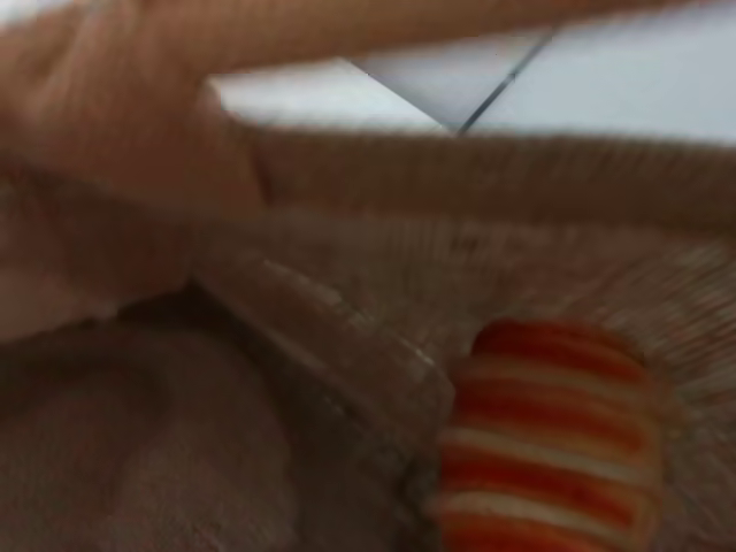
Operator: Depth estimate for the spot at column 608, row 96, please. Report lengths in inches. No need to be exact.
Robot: 25 inches
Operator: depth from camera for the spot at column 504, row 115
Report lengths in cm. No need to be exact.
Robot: 74 centimetres
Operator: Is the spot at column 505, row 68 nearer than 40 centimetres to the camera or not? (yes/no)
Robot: no
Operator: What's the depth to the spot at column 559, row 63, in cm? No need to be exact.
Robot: 70 centimetres
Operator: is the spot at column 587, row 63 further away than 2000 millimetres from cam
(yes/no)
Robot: no
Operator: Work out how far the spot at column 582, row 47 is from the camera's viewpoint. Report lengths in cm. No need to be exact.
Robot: 68 centimetres
